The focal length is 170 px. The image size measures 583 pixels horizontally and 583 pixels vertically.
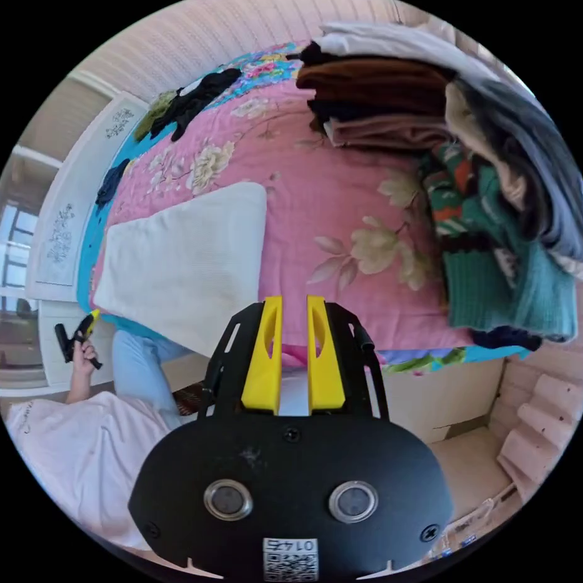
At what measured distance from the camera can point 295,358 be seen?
10.66 inches

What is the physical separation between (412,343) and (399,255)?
12.5 centimetres

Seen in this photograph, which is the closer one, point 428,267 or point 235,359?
point 235,359

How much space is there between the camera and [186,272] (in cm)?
28.2

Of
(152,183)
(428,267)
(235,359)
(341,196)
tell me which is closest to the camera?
(235,359)

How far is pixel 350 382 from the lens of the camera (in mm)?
63

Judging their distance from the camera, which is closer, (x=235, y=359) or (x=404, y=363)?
(x=235, y=359)

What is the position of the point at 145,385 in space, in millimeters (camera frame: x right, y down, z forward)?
(-357, 224, 299)

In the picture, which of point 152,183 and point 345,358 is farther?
point 152,183

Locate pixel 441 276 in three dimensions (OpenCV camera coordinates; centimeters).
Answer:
(21.2, -2.3, 19.4)

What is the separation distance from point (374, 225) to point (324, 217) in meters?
0.07

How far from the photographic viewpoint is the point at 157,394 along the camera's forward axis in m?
0.30

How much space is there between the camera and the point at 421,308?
0.20 m

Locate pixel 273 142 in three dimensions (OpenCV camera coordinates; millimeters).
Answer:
(-37, -308, 286)

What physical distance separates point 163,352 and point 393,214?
65.7 centimetres

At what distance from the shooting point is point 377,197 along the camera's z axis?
0.23 metres

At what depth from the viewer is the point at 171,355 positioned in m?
0.46

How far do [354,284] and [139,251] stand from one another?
48.6cm

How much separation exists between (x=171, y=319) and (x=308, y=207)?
0.32 m

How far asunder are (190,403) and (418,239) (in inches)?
23.11

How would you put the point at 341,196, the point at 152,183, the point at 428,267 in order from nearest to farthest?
the point at 428,267
the point at 341,196
the point at 152,183

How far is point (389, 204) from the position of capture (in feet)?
0.73

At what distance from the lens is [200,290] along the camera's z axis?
0.27 m
